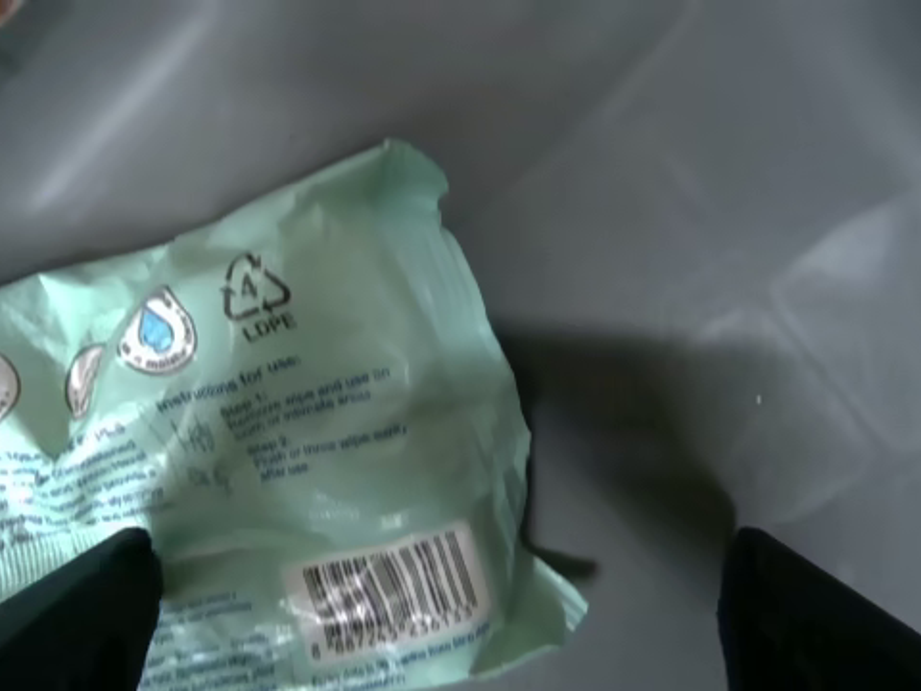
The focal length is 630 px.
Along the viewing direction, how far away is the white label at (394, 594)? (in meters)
0.088 meters.

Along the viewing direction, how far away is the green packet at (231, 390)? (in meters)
0.091 meters.

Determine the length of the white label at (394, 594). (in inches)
1.1 inches.

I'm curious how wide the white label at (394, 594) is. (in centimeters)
1.4 centimeters.

